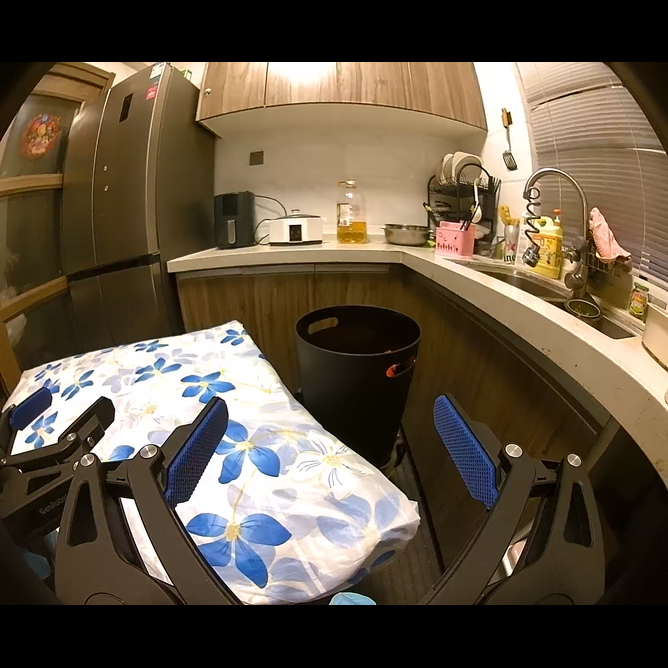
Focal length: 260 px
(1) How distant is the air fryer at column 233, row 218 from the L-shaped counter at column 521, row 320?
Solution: 1277 mm
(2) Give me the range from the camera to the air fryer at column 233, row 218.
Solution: 1147 mm
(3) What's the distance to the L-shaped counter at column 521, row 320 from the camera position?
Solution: 301 mm
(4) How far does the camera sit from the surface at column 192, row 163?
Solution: 961 mm
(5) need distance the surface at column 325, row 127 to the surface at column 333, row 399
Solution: 1521 mm
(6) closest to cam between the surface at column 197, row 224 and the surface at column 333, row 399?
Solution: the surface at column 333, row 399
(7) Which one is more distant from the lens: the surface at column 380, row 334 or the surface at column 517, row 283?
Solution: the surface at column 517, row 283
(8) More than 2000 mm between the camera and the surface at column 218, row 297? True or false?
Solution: false
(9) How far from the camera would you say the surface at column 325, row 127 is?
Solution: 1168 mm
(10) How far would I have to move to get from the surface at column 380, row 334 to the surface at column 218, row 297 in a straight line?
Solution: 747 mm
